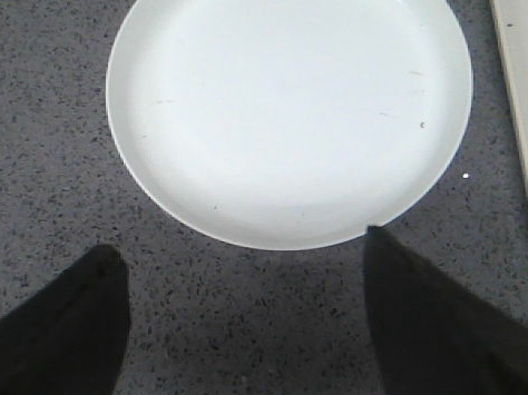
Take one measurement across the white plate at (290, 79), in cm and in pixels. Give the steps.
Real size ~ 18.4 cm
Edge pixels: (107, 87), (470, 87)
Size in pixels = 470 - 107 = 363 px
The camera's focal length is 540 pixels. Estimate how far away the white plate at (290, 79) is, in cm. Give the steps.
Depth = focal length * real size / size in pixels = 540 * 18.4 / 363 = 27.4 cm
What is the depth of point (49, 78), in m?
0.315
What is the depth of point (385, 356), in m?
0.108
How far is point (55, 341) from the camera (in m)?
0.080
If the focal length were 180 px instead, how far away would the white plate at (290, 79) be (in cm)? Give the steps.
Depth = focal length * real size / size in pixels = 180 * 18.4 / 363 = 9.1 cm
